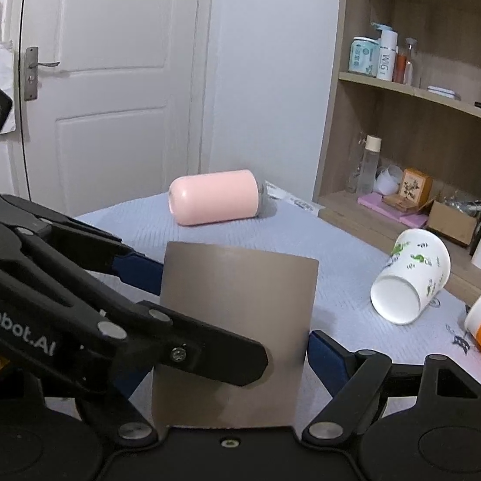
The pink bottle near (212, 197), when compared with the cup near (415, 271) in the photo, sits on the left.
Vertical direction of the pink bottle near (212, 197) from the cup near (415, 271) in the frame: up
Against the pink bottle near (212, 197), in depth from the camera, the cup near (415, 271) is closer.
